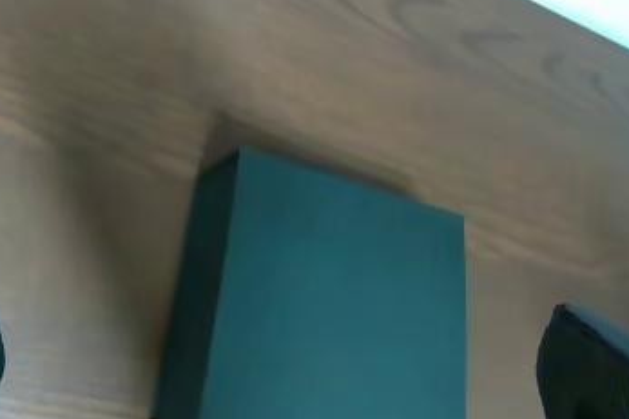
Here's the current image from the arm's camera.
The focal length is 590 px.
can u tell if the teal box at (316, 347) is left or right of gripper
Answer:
Hmm, right.
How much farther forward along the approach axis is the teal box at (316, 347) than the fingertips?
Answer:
20.5 cm or so.
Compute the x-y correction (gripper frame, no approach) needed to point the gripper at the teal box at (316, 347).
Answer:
You'd move 3.2 cm to the right and 22.3 cm down.
